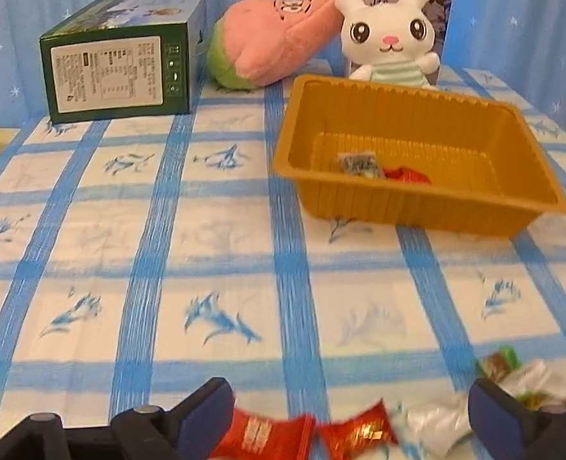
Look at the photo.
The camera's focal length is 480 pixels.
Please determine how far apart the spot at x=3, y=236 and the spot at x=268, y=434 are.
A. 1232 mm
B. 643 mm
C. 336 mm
C

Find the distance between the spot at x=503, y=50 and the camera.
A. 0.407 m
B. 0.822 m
B

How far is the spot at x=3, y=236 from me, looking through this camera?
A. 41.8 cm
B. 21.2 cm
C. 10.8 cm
A

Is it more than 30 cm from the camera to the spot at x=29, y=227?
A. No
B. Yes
B

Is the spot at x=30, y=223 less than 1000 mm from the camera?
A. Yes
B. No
A

